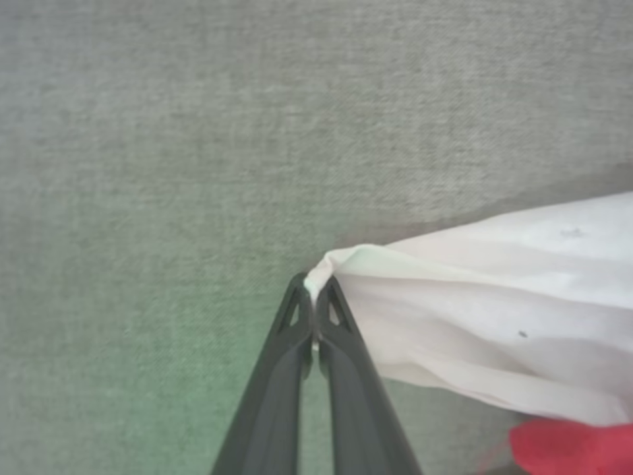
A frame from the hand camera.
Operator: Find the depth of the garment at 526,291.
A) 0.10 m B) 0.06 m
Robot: A)
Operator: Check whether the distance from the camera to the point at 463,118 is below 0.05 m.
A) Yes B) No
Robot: B)
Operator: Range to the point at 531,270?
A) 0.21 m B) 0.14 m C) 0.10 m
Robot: C)
